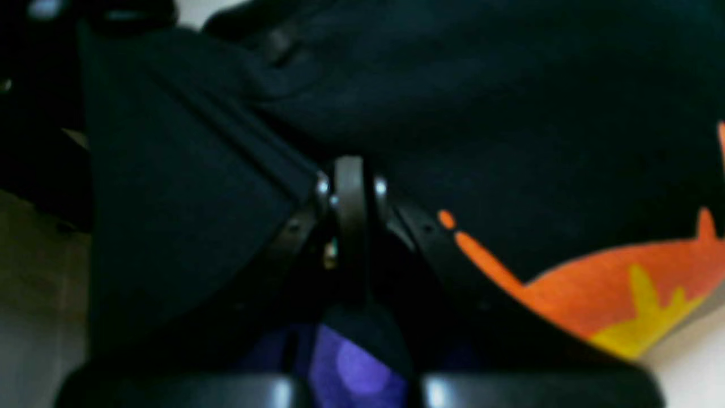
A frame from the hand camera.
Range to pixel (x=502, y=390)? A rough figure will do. Approximately 4 cm.
